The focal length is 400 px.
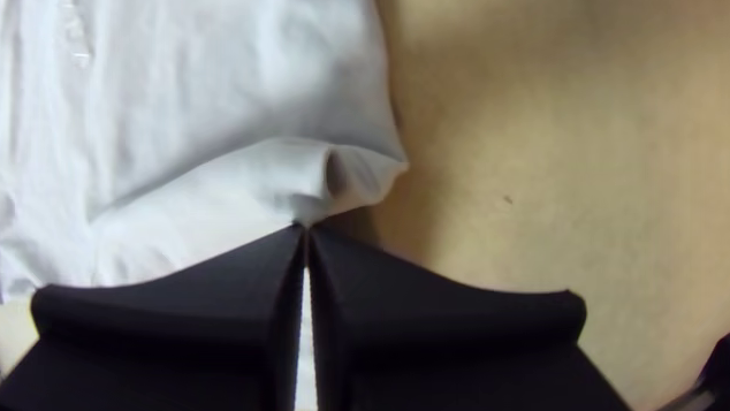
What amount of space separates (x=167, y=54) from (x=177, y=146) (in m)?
0.04

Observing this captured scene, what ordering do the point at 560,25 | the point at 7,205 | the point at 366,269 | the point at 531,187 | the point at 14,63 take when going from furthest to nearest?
1. the point at 7,205
2. the point at 14,63
3. the point at 531,187
4. the point at 560,25
5. the point at 366,269

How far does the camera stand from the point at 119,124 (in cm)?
15.6

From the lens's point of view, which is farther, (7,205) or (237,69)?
(7,205)

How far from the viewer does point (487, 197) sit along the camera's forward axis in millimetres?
139

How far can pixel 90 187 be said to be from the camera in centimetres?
17.3

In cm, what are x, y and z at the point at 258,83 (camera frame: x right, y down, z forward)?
(-3.9, -4.5, 13.8)

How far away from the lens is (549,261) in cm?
14.3

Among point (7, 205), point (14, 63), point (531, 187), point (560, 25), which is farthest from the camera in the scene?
point (7, 205)

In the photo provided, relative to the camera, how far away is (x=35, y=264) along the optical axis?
20.7 cm

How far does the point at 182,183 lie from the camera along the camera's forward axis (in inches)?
5.98

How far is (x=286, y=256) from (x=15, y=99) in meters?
0.23

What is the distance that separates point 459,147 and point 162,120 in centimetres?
12.2

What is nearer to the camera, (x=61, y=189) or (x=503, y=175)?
(x=503, y=175)

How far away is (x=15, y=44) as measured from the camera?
0.15 meters

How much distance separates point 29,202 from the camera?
0.629 ft

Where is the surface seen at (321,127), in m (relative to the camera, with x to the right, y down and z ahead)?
(-0.015, -0.028, 0.137)

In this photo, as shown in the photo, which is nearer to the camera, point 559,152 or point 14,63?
point 559,152

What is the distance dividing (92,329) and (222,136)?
0.402 ft

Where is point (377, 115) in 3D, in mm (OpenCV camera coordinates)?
(4, -30, 133)

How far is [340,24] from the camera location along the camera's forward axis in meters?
0.12

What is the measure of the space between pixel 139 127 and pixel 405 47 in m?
0.12

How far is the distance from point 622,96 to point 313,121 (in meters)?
0.12
